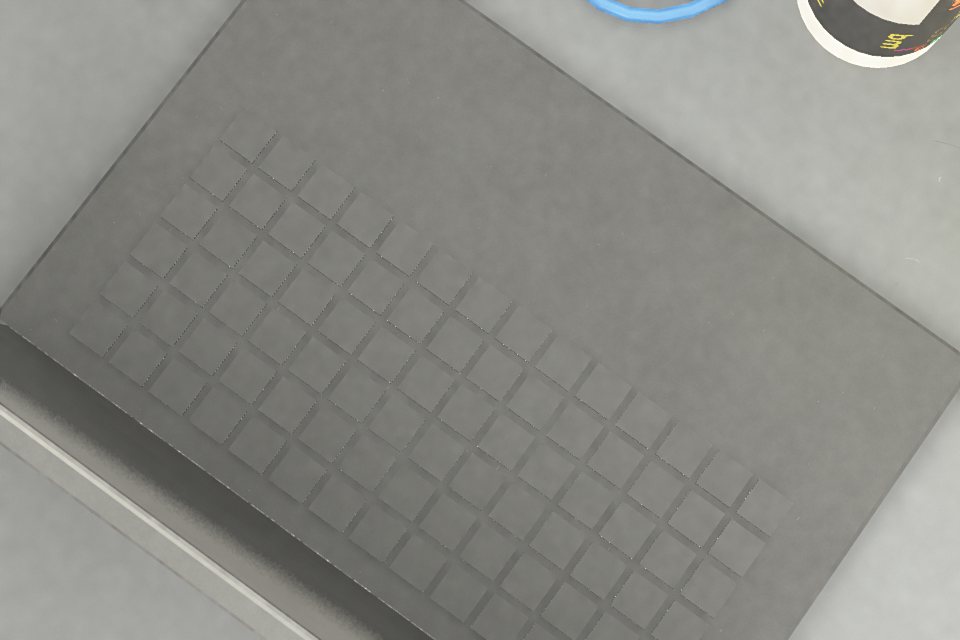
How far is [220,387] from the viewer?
29.12 inches

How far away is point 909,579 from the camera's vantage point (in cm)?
75.0

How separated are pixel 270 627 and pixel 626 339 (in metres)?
0.254

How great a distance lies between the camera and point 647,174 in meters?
0.760

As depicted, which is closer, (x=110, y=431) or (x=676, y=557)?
(x=110, y=431)

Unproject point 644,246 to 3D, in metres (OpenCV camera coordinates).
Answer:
(0.064, -0.029, 0.755)

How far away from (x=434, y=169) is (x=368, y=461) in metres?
0.117

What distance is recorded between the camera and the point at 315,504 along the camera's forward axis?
2.405 feet

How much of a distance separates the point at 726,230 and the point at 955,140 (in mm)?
105

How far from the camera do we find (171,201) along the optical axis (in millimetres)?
750

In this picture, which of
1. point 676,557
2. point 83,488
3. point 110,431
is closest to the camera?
point 83,488

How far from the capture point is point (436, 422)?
74.1 centimetres

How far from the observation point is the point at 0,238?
0.758 m

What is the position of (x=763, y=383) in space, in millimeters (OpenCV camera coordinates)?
(110, 25, 748)

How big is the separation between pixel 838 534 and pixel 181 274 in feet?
0.892

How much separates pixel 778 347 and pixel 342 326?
0.556 feet

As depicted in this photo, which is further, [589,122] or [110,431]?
[589,122]

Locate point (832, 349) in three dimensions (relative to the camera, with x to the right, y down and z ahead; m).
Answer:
(0.137, 0.011, 0.752)

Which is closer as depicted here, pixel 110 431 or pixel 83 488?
pixel 83 488

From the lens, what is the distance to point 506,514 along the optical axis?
73.5cm

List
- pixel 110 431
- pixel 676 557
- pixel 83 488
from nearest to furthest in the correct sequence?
1. pixel 83 488
2. pixel 110 431
3. pixel 676 557

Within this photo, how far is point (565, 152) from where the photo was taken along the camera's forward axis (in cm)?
76.0

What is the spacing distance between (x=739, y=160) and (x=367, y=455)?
0.627 feet
